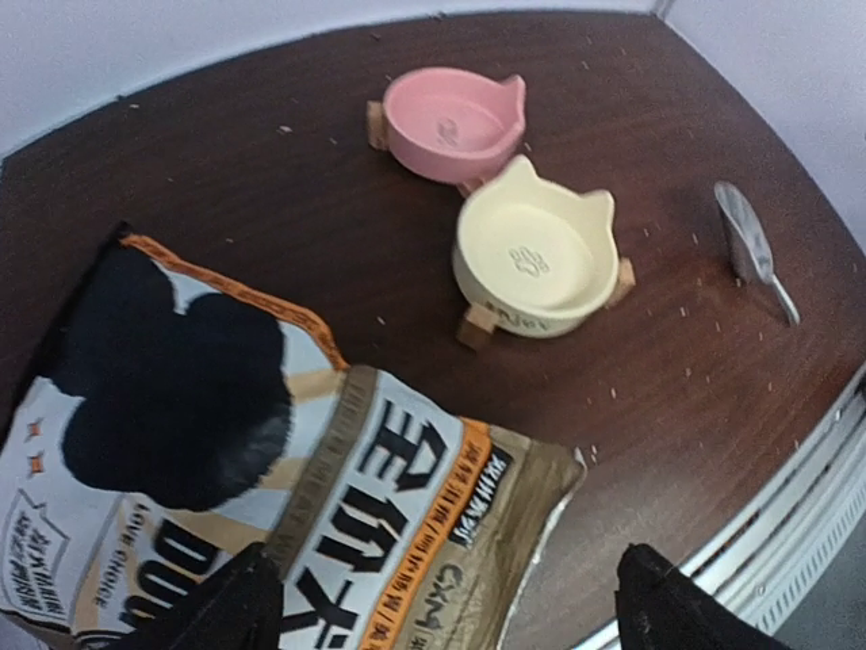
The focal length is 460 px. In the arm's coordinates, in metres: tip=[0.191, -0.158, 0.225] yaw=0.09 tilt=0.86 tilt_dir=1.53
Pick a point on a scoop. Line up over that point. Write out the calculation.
Scoop: at (750, 251)
Spot straight below the gripper: (408, 550)
Gap right in the picture ≈ 0.328 m
Gap up in the picture ≈ 0.245 m
Picture right, in the arm's axes = (cos(yaw), sin(yaw)) = (cos(0.09), sin(0.09)) = (0.996, 0.090)
Picture up, in the arm's axes = (-sin(yaw), cos(yaw)) = (-0.090, 0.996)
Move = gap right × picture right + gap up × picture up = 0.328 × (0.996, 0.090) + 0.245 × (-0.090, 0.996) = (0.305, 0.274) m
Target = tip + move = (0.191, -0.158) + (0.305, 0.274) = (0.496, 0.116) m
Distance to move = √(0.305² + 0.274²) = 0.410 m
Lined up already (within 0.02 m)? 0.410 ≥ 0.02, so no
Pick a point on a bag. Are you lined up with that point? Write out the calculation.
Bag: at (196, 423)
Spot straight below the gripper: (408, 550)
Gap right in the picture ≈ -0.097 m
Gap up in the picture ≈ 0.048 m
Picture right, in the arm's axes = (cos(yaw), sin(yaw)) = (cos(0.09), sin(0.09)) = (0.996, 0.090)
Picture up, in the arm's axes = (-sin(yaw), cos(yaw)) = (-0.090, 0.996)
Move = gap right × picture right + gap up × picture up = -0.097 × (0.996, 0.090) + 0.048 × (-0.090, 0.996) = (-0.101, 0.039) m
Target = tip + move = (0.191, -0.158) + (-0.101, 0.039) = (0.090, -0.119) m
Distance to move = √((-0.101)² + 0.039²) = 0.108 m
Lined up (within 0.02 m)? 0.108 ≥ 0.02, so no
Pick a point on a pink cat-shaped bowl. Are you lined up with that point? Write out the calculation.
Pink cat-shaped bowl: at (455, 121)
Spot straight below the gripper: (408, 550)
Gap right in the picture ≈ 0.033 m
Gap up in the picture ≈ 0.369 m
Picture right, in the arm's axes = (cos(yaw), sin(yaw)) = (cos(0.09), sin(0.09)) = (0.996, 0.090)
Picture up, in the arm's axes = (-sin(yaw), cos(yaw)) = (-0.090, 0.996)
Move = gap right × picture right + gap up × picture up = 0.033 × (0.996, 0.090) + 0.369 × (-0.090, 0.996) = (0.000, 0.370) m
Target = tip + move = (0.191, -0.158) + (0.000, 0.370) = (0.191, 0.212) m
Distance to move = √(0.000² + 0.370²) = 0.370 m
Lined up (within 0.02 m)? 0.370 ≥ 0.02, so no
